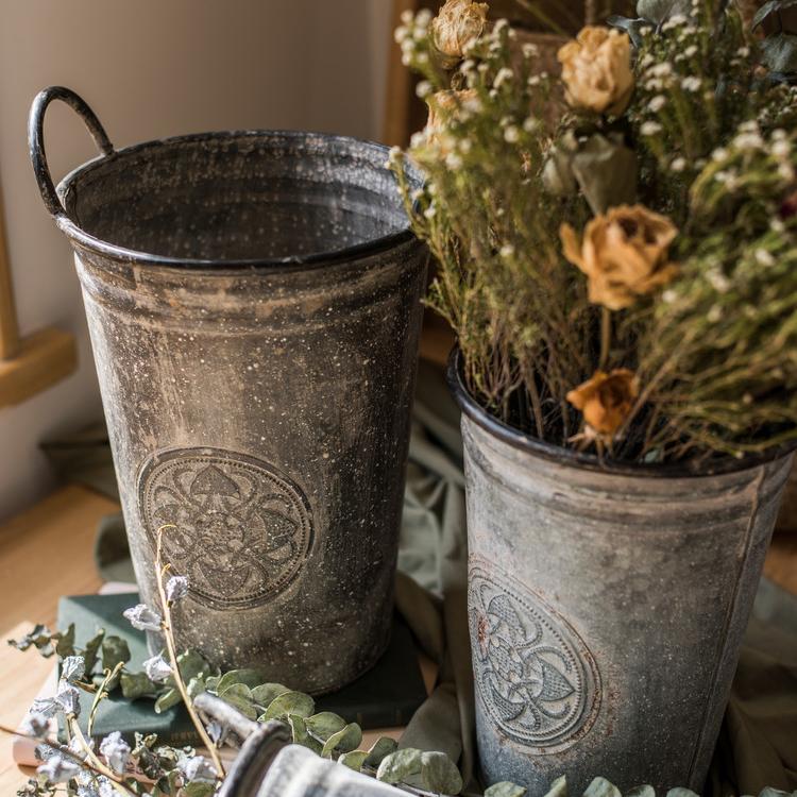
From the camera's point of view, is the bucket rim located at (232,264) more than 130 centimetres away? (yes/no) no
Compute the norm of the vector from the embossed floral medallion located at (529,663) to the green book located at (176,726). 23.2 centimetres
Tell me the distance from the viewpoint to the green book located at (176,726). 95.1 centimetres
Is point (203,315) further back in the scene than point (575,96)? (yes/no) yes
